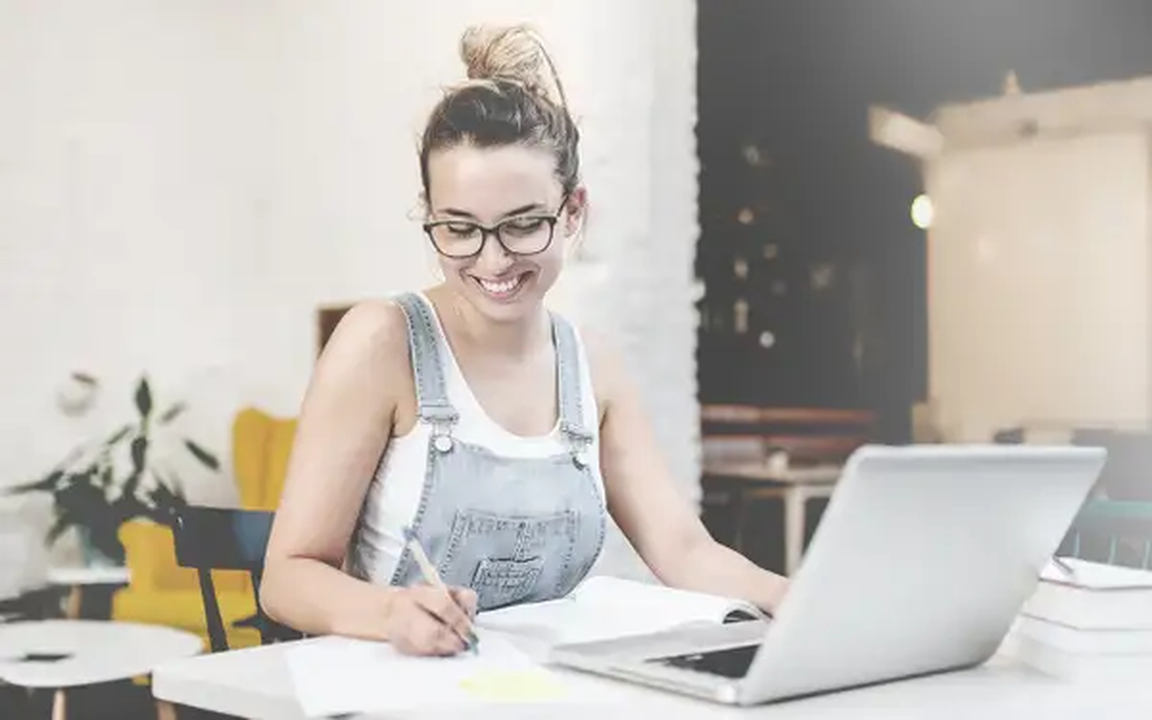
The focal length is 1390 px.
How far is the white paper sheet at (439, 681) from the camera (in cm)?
98.2
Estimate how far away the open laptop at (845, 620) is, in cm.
94.4
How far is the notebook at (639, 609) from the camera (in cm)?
127.1
